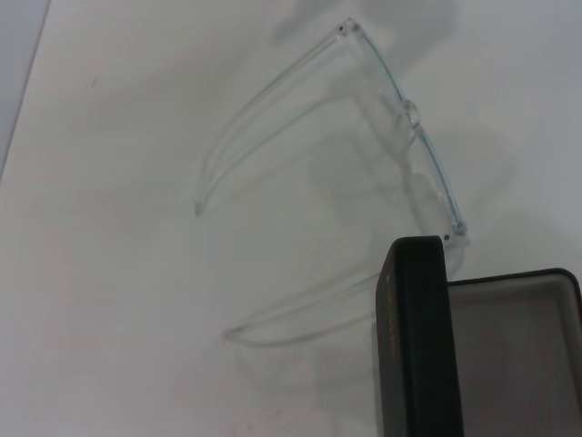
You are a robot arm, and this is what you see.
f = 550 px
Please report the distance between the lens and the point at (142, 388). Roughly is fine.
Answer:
It's 32 centimetres away.
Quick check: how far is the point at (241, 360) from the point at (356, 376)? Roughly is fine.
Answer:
7 centimetres or so.
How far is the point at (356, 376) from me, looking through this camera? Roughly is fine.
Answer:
I'd say 28 centimetres.
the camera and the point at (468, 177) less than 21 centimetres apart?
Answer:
Nope
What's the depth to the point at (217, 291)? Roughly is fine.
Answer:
Depth: 33 centimetres.
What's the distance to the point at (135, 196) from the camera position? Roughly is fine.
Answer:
Its depth is about 38 centimetres.
